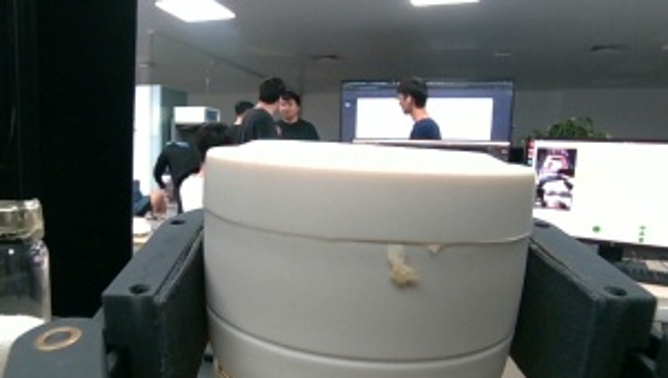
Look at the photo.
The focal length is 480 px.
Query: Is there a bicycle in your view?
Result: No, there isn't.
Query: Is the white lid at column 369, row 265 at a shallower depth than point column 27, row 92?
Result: yes
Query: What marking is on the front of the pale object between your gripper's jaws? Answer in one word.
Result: Stain
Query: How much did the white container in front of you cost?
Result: I can't tell what the container cost from this view.
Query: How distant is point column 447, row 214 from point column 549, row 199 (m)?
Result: roughly 1.82 m
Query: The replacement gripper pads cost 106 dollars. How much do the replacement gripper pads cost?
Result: The replacement gripper pads cost 106 dollars.
